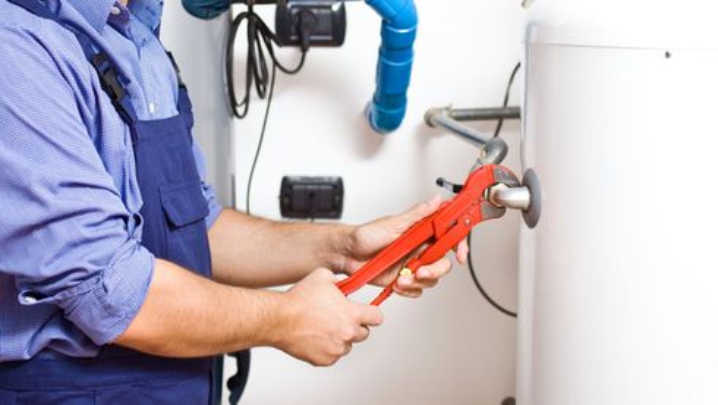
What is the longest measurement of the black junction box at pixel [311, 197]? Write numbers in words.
ten centimetres

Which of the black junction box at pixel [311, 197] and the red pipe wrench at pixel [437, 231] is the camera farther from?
the black junction box

